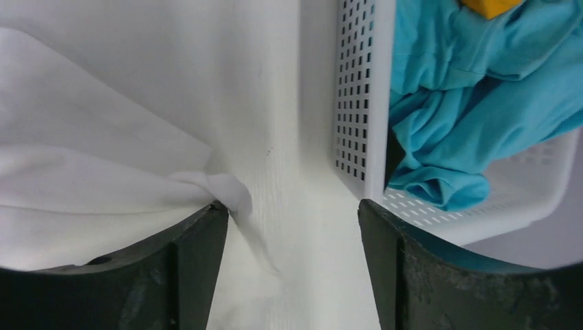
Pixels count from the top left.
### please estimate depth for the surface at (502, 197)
30.3 cm.

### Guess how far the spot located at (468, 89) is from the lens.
23.4 cm.

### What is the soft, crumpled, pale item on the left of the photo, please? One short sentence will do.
It is a piece of white cloth.

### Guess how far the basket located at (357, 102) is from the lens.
21.5 cm.

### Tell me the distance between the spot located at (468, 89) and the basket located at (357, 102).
9.9 cm.

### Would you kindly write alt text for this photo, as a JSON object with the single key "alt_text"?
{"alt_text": "A dark two-fingered gripper above a pale surface, with white cloth on the left and a white basket of blue-green fabric on the right."}

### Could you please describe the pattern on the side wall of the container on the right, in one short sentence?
The side wall has a grid of small holes.

